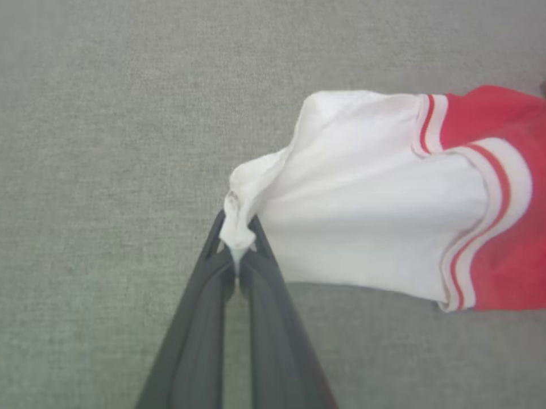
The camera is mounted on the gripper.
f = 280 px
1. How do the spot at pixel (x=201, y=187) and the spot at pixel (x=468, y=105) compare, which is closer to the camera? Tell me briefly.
The nearer one is the spot at pixel (x=201, y=187).
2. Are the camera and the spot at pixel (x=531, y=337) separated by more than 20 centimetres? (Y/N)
N.
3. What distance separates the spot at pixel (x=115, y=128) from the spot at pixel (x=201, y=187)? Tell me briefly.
It's about 6.9 centimetres.
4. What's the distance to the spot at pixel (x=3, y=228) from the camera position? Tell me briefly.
Looks like 12.8 centimetres.
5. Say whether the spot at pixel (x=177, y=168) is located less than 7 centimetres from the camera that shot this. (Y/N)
N.
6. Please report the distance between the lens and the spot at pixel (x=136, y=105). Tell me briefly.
I'd estimate 16.7 centimetres.
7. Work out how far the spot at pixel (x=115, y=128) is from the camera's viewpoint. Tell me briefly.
About 15.8 centimetres from the camera.
